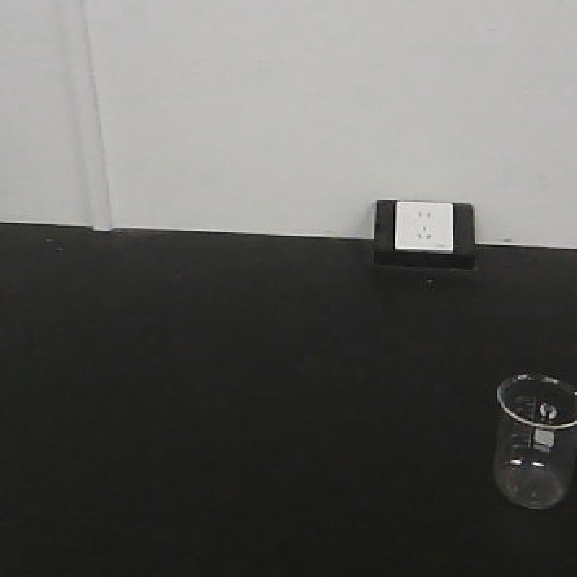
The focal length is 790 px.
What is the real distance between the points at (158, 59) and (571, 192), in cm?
63.6
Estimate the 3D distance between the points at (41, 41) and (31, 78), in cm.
6.0
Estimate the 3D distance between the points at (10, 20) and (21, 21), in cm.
1.7
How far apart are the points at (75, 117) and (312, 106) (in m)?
0.36
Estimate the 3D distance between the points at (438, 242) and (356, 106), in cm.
23.1
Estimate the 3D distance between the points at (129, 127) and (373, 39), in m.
0.39
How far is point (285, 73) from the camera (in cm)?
113.7
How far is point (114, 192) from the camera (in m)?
1.24
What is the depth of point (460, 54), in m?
1.10
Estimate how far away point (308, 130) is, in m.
1.17
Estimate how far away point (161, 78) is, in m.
1.15
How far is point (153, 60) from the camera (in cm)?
114.5
